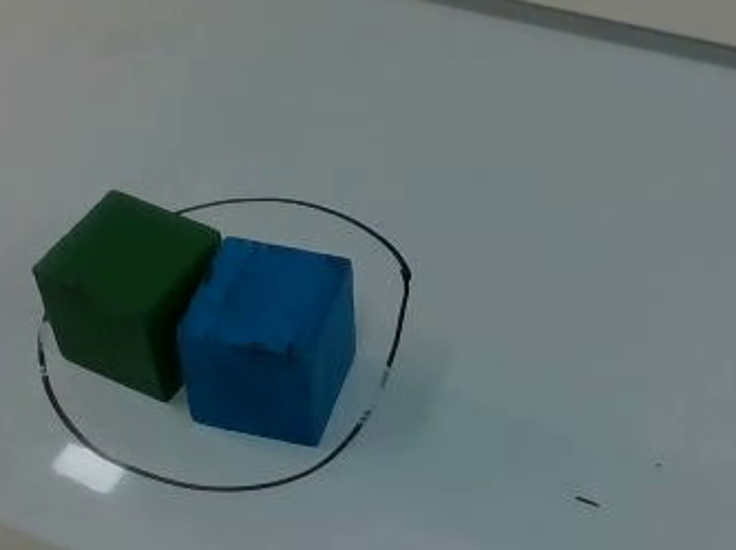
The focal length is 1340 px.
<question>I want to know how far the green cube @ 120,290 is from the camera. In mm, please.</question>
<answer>470 millimeters</answer>
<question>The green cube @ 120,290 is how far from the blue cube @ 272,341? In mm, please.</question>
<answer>61 millimeters</answer>
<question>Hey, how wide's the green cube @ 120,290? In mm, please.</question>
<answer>55 millimeters</answer>
